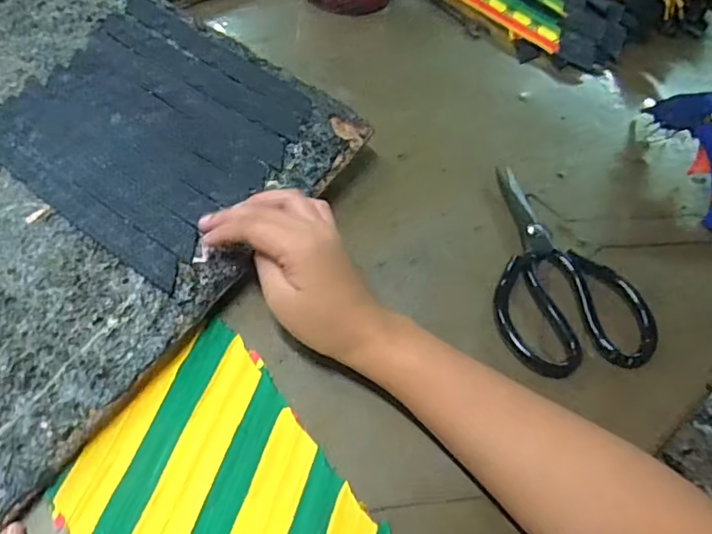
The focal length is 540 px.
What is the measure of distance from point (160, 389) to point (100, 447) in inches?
2.01

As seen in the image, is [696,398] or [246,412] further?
[696,398]

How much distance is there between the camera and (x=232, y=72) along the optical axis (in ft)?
1.494

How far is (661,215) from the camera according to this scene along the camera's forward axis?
1.717 ft

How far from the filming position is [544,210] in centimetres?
49.4

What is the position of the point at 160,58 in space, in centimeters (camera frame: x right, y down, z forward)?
(-17.1, -18.0, 45.2)

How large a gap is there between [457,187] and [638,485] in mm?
279

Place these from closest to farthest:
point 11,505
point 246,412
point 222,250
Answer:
1. point 11,505
2. point 246,412
3. point 222,250

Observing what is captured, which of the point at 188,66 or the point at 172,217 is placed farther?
the point at 188,66

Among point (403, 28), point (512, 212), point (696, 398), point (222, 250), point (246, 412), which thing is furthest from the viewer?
point (403, 28)

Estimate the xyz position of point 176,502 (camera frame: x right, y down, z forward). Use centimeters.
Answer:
(-10.7, 14.1, 30.2)

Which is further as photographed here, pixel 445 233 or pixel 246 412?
pixel 445 233

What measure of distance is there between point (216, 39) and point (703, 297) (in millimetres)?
458

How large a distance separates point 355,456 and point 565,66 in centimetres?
48.8

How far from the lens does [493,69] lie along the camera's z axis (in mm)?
606

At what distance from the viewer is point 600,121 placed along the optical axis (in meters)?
0.587

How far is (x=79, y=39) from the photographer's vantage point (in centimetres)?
45.4

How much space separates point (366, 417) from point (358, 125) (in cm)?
24.1

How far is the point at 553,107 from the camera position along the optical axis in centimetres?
59.2

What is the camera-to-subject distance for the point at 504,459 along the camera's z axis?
1.028 ft

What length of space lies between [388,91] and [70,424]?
0.427 meters

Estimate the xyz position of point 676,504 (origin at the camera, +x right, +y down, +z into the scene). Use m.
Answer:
(0.155, 0.118, 0.288)

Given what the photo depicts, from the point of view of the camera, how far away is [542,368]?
40.7 centimetres
